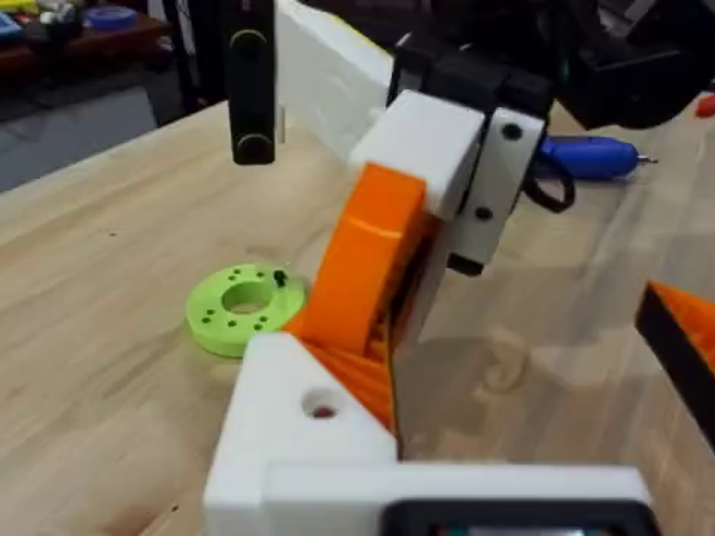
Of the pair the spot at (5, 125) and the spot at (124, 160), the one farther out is the spot at (5, 125).
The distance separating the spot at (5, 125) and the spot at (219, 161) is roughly 106.0cm.
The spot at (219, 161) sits 64.0cm from the camera.
